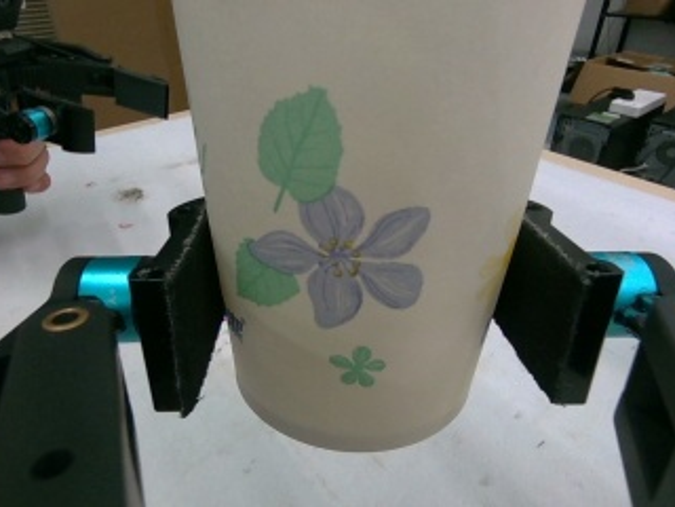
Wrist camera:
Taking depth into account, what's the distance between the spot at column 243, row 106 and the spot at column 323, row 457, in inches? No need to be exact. 6in.
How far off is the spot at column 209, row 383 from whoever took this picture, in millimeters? 222mm.
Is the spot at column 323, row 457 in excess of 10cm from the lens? Yes.
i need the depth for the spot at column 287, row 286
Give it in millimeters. 79mm.
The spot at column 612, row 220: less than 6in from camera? No.
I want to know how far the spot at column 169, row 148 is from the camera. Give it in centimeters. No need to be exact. 48cm.
